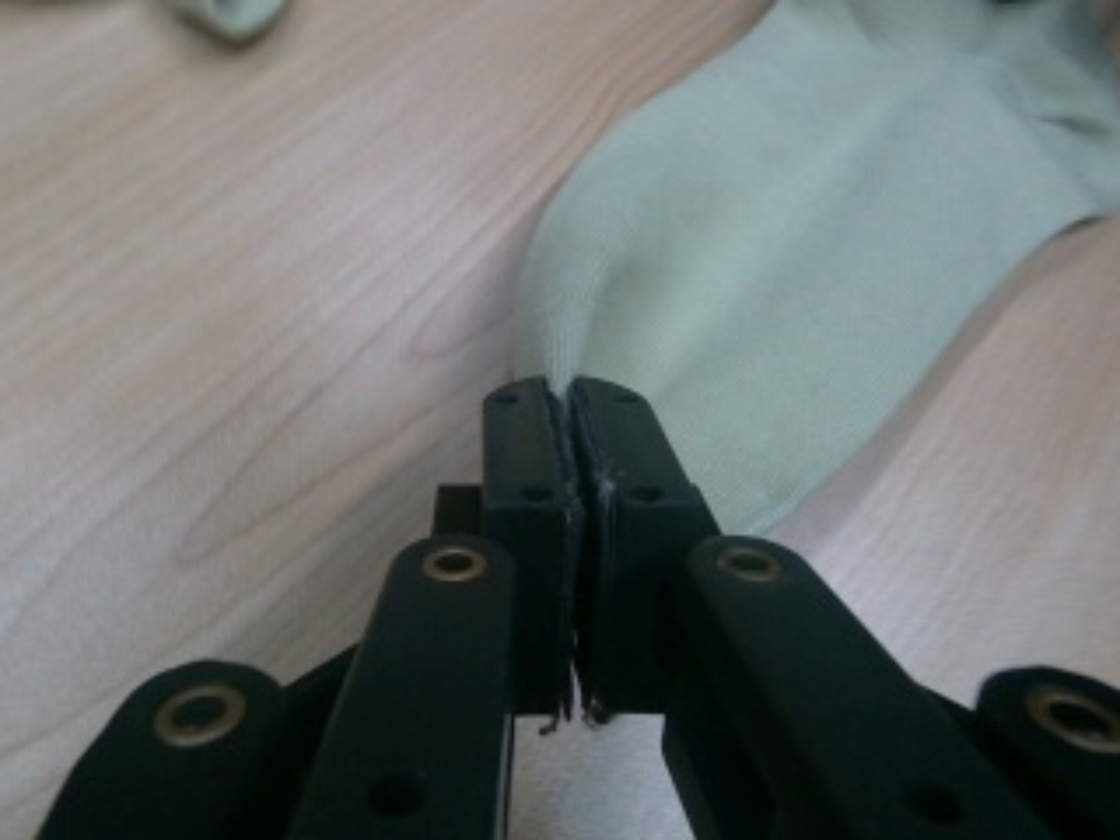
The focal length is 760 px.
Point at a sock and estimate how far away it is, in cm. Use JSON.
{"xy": [799, 218], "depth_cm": 14.8}
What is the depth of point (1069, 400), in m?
0.15
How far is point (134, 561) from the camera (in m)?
0.11
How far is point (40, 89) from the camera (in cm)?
14.7
